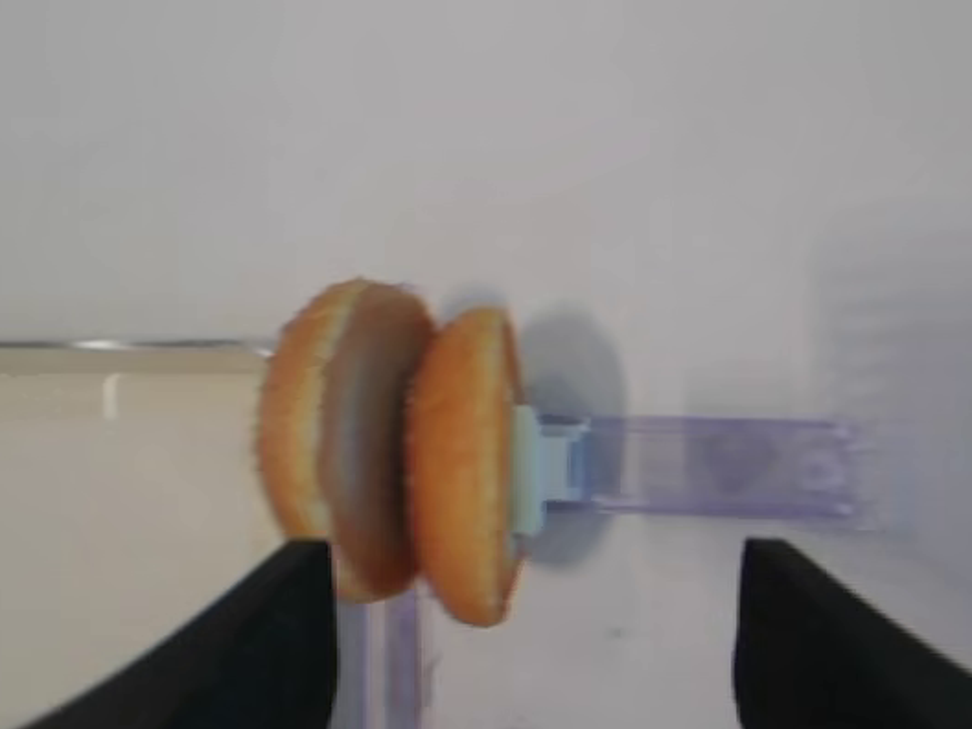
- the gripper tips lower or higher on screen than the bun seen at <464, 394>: lower
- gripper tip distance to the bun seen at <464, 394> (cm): 10.9
